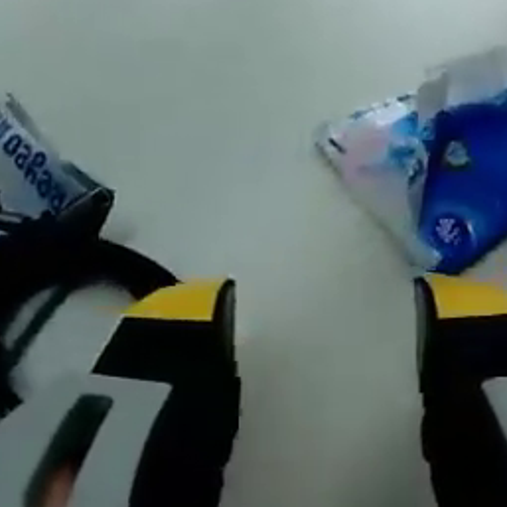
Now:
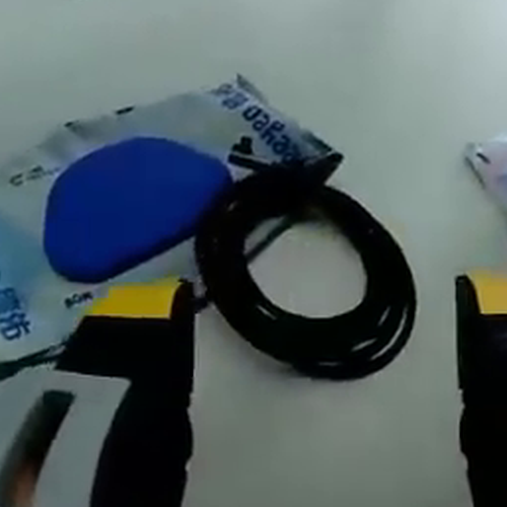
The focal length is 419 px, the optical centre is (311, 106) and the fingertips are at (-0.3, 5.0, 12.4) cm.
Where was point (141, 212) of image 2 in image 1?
out of view
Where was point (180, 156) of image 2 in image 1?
out of view
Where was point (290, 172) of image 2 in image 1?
[44, 230]
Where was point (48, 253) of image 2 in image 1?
out of view
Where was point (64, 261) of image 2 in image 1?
out of view
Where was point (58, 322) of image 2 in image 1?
out of view
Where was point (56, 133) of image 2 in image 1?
out of view
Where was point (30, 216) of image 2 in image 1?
out of view
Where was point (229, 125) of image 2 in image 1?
out of view
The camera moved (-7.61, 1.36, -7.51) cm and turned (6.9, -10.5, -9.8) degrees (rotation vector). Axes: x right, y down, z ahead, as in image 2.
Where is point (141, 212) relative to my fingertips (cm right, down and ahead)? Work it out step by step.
Match in image 1: out of view, so can't triangulate
Depth ≈ 19.6 cm
Right of the camera ≈ -8.7 cm
Down from the camera ≈ 5.4 cm
Offset = (right, down, depth) − fingertips = (-8.7, 5.4, 19.6) − (-0.3, 5.0, 12.4) = (-8.4, 0.4, 7.2) cm
Is that point where the fingertips would close? no
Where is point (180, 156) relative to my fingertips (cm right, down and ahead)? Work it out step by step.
Match in image 1: out of view, so can't triangulate
Depth ≈ 23.0 cm
Right of the camera ≈ -7.5 cm
Down from the camera ≈ 2.9 cm
Offset = (right, down, depth) − fingertips = (-7.5, 2.9, 23.0) − (-0.3, 5.0, 12.4) = (-7.2, -2.1, 10.6) cm
Is that point where the fingertips would close? no
